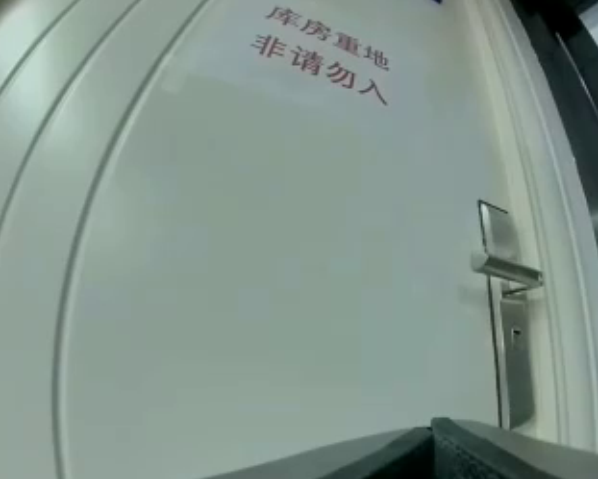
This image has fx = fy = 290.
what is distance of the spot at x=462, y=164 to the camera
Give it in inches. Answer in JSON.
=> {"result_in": 15.1}
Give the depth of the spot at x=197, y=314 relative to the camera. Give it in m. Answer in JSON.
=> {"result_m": 0.235}
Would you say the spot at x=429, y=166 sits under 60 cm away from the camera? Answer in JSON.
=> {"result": true}
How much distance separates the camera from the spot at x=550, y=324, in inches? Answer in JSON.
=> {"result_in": 11.2}
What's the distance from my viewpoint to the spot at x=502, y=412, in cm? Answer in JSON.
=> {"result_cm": 25.0}
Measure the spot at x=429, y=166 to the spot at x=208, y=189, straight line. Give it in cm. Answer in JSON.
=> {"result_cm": 26.7}
